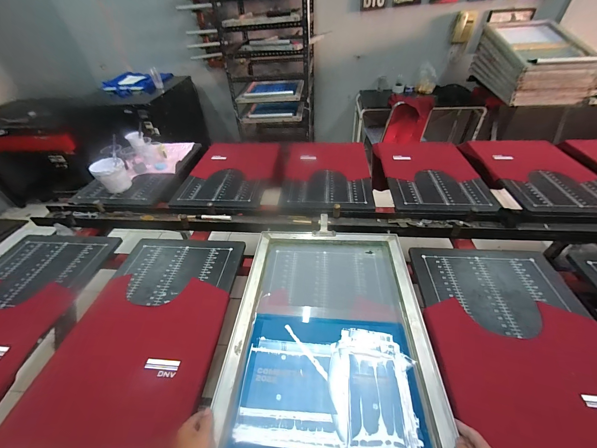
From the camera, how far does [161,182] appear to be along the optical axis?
1.19 m

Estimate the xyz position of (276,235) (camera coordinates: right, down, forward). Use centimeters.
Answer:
(-7.6, 4.1, 87.2)

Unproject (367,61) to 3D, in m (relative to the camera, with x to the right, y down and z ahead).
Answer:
(0.565, -1.329, 2.066)

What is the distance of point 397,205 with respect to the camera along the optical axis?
1.01 m

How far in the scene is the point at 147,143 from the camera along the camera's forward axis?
4.181ft

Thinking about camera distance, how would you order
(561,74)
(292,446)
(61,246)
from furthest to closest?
(561,74)
(61,246)
(292,446)

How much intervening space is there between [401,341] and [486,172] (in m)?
0.99

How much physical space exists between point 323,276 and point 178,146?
1.16 m

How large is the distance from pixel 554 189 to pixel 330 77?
1791mm

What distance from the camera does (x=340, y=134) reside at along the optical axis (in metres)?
2.44

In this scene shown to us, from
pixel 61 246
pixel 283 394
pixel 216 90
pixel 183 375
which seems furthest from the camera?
pixel 216 90

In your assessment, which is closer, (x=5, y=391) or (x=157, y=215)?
(x=5, y=391)

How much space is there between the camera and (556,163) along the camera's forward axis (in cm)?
119.8

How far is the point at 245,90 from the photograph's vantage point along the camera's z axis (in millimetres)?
1879

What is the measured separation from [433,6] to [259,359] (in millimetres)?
2425

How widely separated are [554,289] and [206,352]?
3.089 feet

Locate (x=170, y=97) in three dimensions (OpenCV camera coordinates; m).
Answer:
(-0.957, -0.947, 1.895)

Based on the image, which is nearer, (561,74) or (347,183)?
(347,183)

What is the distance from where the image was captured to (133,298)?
29.32 inches

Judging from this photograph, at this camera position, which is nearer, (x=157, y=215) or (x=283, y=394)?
(x=283, y=394)

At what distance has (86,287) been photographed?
0.80 m

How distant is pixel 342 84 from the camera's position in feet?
7.25

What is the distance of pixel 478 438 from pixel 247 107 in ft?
7.26
